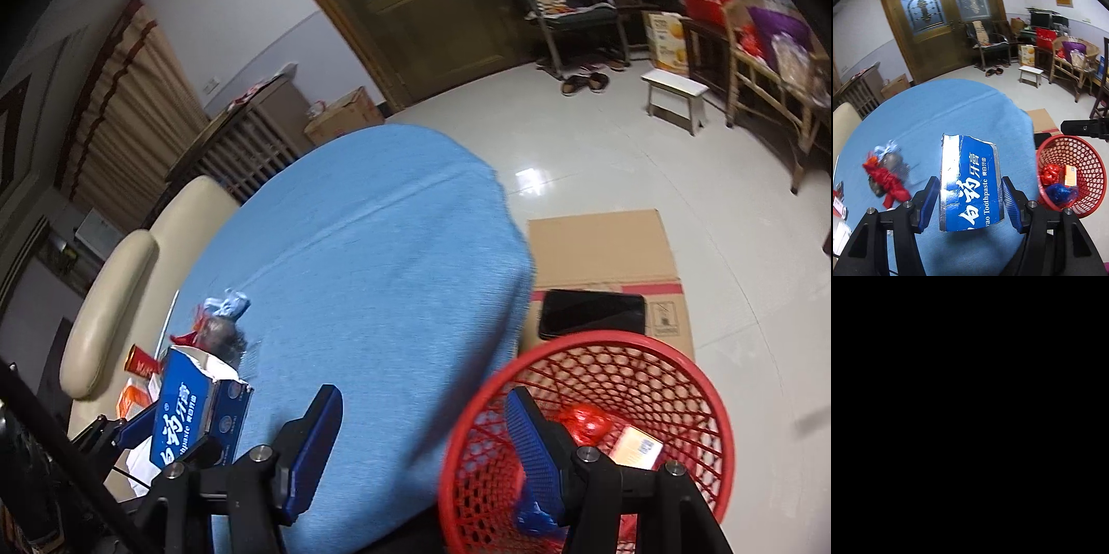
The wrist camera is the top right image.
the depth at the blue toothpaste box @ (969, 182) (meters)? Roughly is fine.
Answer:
0.10 meters
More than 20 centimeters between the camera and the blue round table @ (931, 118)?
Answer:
yep
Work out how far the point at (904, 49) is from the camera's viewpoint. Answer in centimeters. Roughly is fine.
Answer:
179 centimeters
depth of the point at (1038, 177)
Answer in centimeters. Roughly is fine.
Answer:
22 centimeters
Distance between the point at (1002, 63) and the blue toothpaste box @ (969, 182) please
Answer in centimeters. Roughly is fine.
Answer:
272 centimeters
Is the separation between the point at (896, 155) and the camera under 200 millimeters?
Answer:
nope
